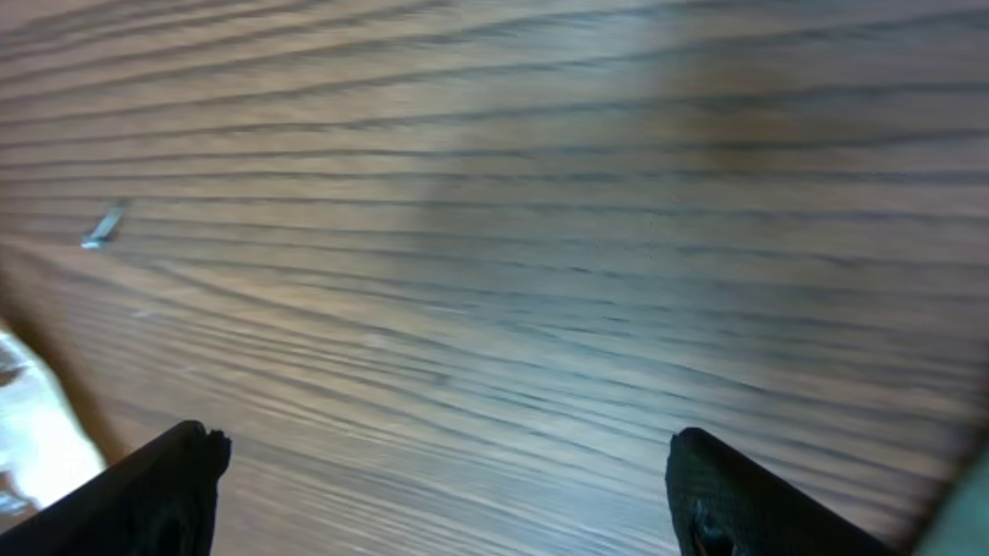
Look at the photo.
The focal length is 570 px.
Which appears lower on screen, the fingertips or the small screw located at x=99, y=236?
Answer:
the fingertips
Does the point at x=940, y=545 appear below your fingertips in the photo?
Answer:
yes
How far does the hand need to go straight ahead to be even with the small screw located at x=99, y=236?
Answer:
about 0.115 m
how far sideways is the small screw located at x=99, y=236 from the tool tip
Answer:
0.130 m left
